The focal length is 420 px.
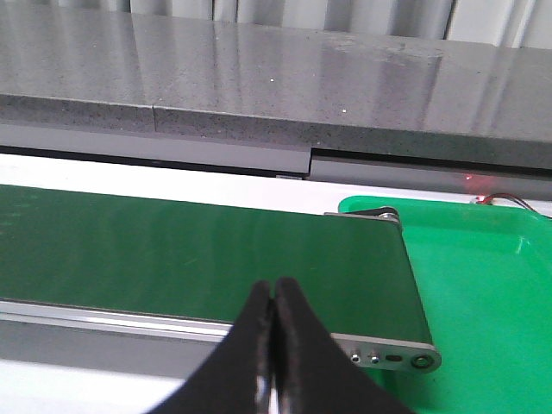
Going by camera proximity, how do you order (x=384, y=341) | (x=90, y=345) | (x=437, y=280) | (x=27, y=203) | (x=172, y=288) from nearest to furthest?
(x=384, y=341) → (x=172, y=288) → (x=90, y=345) → (x=27, y=203) → (x=437, y=280)

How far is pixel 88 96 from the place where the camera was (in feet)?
1.913

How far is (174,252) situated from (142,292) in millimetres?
51

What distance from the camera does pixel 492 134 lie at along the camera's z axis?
56.7 cm

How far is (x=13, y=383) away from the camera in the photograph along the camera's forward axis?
329 millimetres

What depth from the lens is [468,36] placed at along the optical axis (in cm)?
105.4

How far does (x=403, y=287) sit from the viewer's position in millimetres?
348

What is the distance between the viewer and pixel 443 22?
1045mm

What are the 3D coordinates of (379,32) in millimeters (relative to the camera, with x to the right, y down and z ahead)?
(259, -402, 1045)

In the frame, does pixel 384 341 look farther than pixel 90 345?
No

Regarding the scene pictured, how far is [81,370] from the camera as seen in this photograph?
34.3 cm

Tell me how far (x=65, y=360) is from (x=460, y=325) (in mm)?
349

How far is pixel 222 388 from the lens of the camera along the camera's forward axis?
66 millimetres

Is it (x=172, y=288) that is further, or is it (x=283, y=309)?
(x=172, y=288)

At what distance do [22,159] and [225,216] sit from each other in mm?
369

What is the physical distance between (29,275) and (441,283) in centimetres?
38.6

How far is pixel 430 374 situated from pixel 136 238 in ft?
0.910

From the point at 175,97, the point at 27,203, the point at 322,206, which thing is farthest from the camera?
the point at 175,97

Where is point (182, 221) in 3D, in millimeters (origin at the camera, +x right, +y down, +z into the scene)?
(-87, 23, 407)

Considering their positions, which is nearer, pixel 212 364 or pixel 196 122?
pixel 212 364

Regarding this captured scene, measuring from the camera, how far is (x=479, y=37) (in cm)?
105.3

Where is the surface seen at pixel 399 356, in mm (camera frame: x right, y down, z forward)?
(89, 112, 301)

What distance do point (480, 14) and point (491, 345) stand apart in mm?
910
